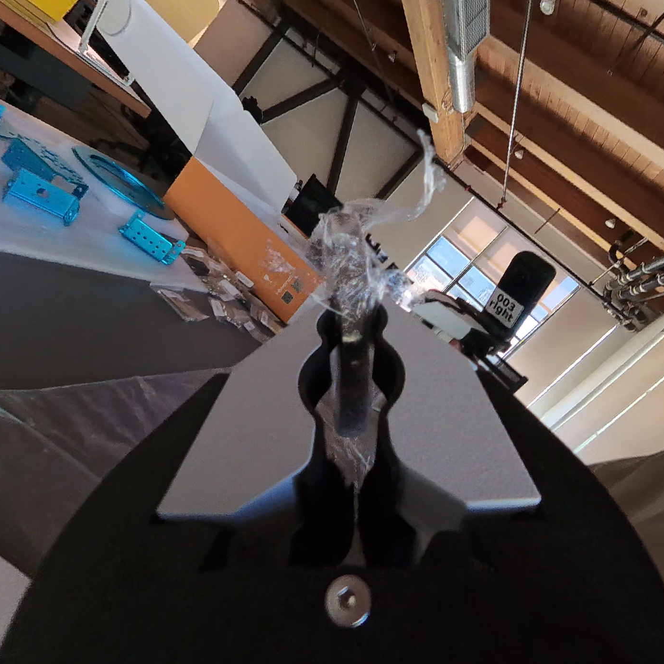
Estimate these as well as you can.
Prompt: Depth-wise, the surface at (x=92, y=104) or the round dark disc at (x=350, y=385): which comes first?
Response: the round dark disc at (x=350, y=385)

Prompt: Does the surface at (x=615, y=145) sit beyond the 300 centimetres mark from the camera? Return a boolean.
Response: true

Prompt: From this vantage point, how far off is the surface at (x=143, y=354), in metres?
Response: 0.290 metres

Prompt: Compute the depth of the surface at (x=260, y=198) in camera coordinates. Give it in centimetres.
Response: 81.8 centimetres

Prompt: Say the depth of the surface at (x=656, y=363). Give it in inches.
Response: 162.9 inches

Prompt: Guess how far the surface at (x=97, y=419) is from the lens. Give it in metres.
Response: 0.219 metres

